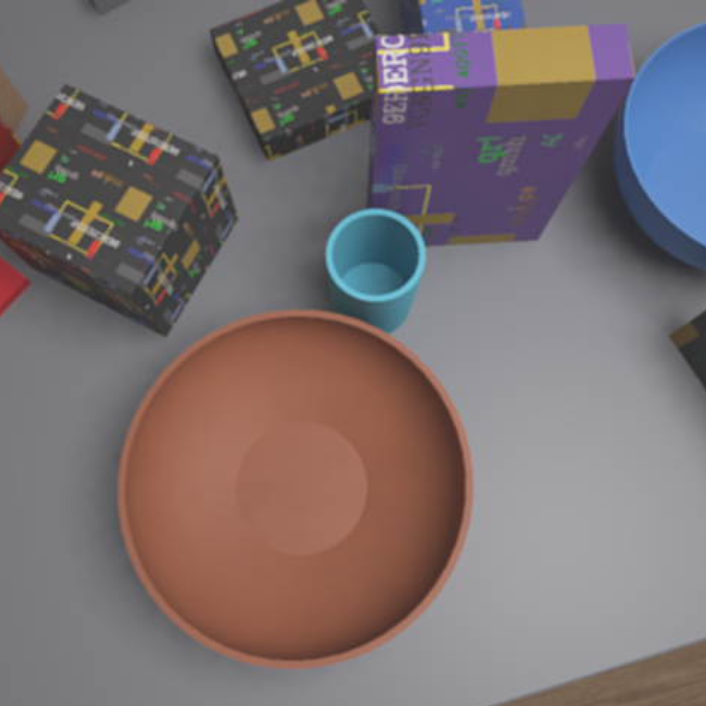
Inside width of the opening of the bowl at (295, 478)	0.194m
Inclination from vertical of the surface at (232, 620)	40 deg
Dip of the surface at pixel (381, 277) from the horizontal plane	0 deg
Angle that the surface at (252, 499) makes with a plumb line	90 deg
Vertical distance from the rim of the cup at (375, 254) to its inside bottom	0.072m
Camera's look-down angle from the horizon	75 deg
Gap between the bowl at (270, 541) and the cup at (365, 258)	0.006m
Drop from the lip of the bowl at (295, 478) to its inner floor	0.055m
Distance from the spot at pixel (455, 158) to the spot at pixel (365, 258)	0.113m
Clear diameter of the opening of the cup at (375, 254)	0.051m
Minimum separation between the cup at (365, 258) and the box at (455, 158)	0.008m
